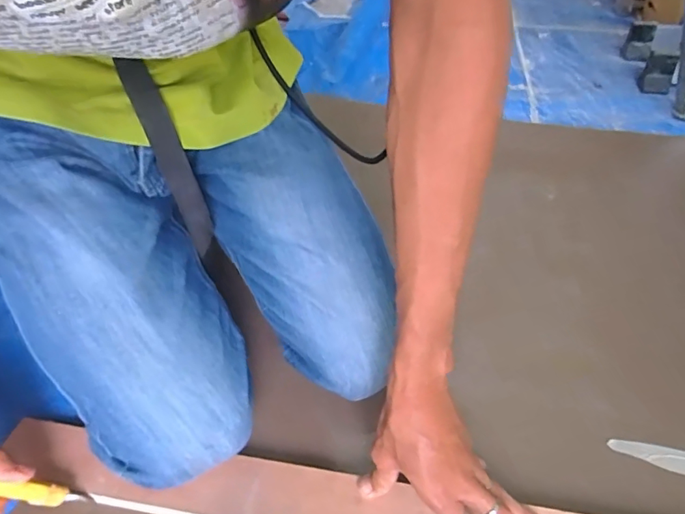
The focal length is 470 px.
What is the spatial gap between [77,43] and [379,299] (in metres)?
0.302

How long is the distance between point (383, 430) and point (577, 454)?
23.0 cm

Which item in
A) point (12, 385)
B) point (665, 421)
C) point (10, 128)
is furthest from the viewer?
point (12, 385)

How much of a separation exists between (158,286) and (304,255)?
4.93 inches

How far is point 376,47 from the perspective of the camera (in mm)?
1159

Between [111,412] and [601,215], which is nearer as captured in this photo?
[111,412]

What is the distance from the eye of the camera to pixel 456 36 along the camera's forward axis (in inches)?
9.88

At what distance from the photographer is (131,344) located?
1.223 feet

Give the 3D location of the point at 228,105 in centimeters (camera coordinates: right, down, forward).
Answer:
(-9.1, -12.2, 39.0)

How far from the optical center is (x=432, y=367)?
357 millimetres

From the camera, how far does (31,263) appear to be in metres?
0.373

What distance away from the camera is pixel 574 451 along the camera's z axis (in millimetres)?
466

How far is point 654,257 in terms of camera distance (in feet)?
2.079

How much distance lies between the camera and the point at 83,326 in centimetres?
37.5

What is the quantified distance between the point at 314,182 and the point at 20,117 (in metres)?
0.226

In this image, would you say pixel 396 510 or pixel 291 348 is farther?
pixel 291 348

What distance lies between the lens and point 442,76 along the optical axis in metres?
0.266

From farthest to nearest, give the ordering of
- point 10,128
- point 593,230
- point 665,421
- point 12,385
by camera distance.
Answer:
1. point 593,230
2. point 12,385
3. point 665,421
4. point 10,128

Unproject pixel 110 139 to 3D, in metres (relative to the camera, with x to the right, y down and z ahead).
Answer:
(-0.179, -0.091, 0.381)

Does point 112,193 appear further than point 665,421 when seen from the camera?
No

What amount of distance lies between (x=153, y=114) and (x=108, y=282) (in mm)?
136

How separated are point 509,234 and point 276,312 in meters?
0.381

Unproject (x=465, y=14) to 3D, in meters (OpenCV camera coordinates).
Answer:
(0.065, -0.127, 0.244)
